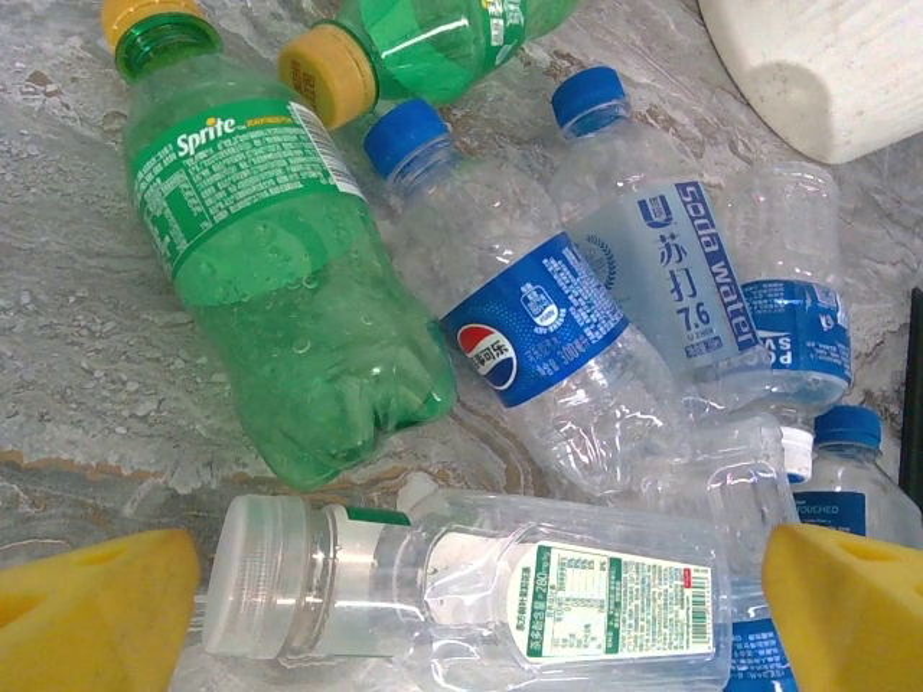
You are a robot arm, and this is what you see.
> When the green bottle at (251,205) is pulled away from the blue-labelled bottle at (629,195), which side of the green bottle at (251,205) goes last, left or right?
right
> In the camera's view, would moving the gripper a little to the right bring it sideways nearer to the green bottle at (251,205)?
no
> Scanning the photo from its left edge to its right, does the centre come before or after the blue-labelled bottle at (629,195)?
before
